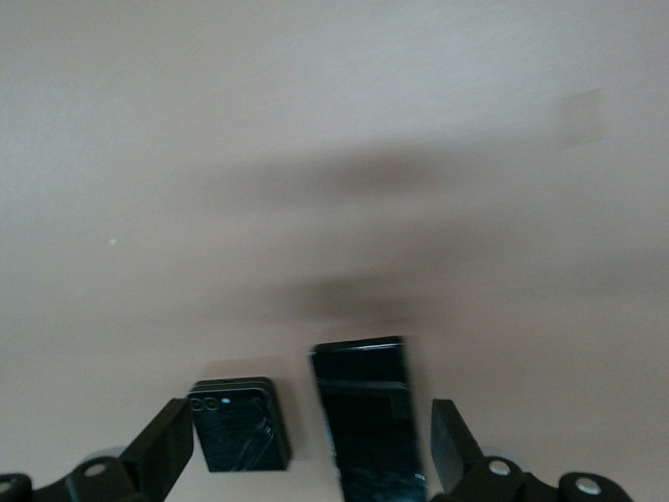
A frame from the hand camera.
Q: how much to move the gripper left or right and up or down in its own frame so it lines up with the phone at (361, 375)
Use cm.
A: The in-plane displacement from the gripper axis to the phone at (361, 375) amounts to 2.7cm right and 3.8cm down.
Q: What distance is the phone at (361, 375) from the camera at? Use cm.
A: Maybe 29.7cm.
